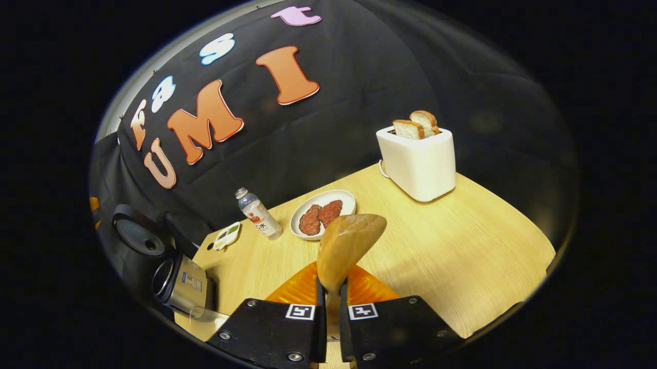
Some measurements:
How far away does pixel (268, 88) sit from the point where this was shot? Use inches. 18.3 in.
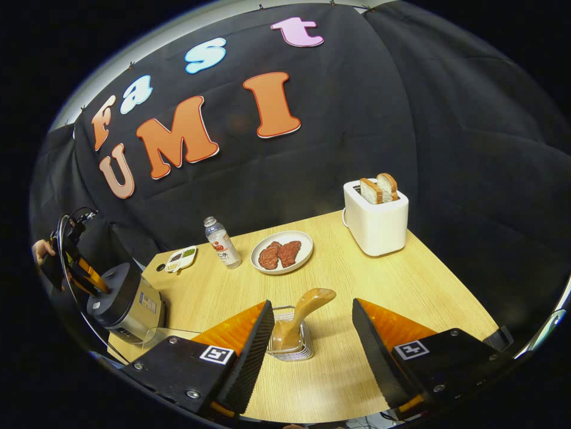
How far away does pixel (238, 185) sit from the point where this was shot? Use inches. 28.5 in.
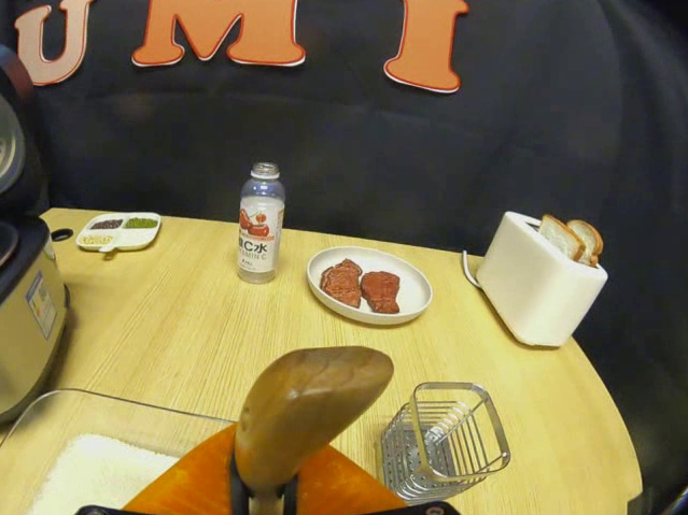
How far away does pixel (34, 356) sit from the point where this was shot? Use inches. 7.8 in.
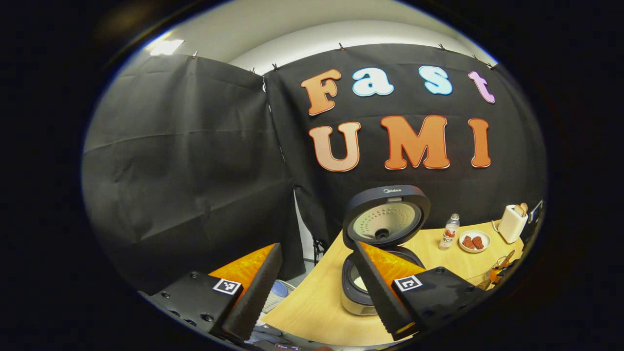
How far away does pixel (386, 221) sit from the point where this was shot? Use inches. 15.0 in.
